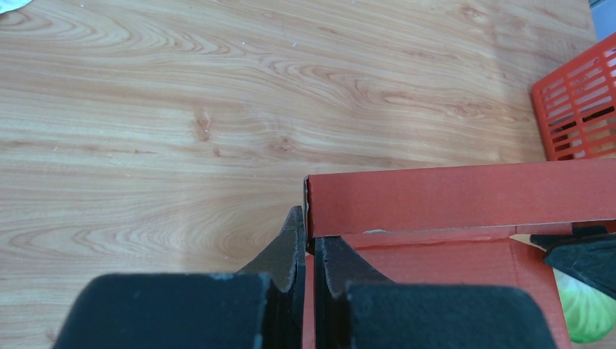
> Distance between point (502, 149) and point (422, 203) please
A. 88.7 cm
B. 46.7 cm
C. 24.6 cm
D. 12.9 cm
B.
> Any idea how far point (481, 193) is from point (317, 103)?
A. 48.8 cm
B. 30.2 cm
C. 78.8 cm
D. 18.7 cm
B.
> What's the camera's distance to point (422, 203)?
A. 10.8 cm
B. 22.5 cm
A.
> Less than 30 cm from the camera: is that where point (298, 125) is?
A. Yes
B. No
B.
